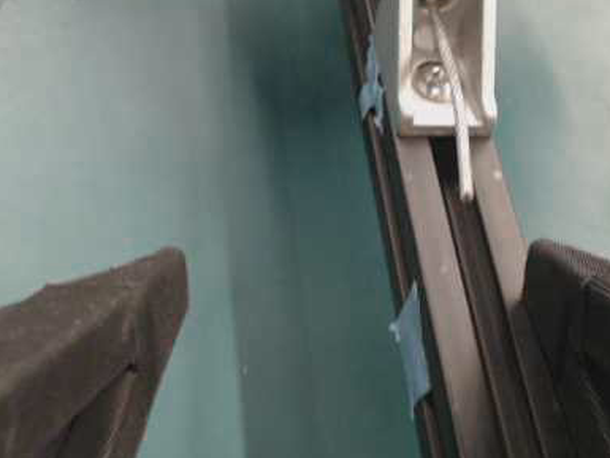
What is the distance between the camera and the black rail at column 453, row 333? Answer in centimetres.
Roughly 15.9 centimetres.

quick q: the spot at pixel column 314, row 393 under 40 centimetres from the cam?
yep

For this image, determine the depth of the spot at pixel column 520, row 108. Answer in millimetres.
Depth: 249 millimetres.

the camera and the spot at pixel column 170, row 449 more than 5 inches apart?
yep

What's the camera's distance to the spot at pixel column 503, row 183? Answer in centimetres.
I'd estimate 18.1 centimetres.

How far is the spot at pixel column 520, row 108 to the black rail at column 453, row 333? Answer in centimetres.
Close to 10.6 centimetres.

